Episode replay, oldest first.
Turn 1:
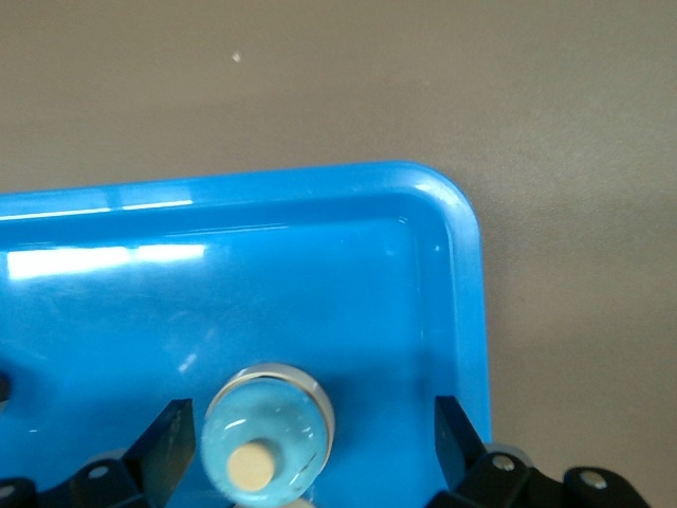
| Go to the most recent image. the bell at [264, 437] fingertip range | 0.035 metres |
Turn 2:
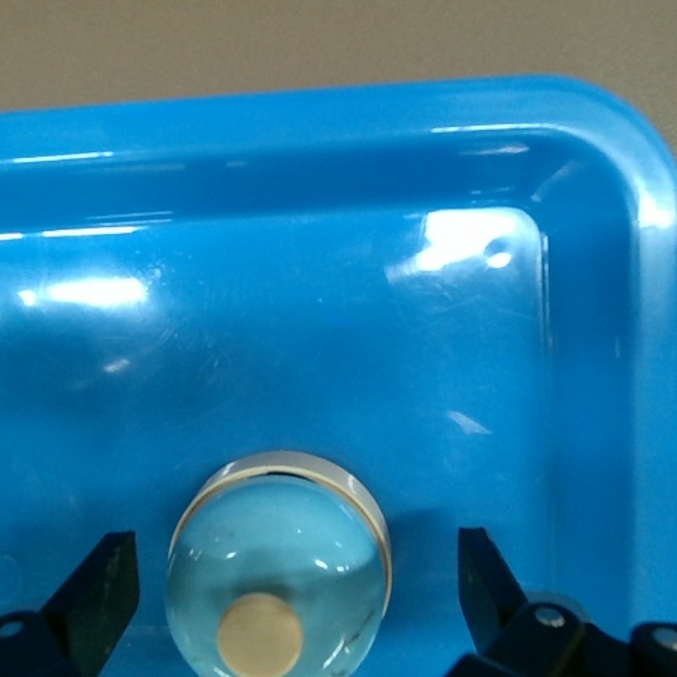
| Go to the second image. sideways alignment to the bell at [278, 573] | left 0.003 metres |
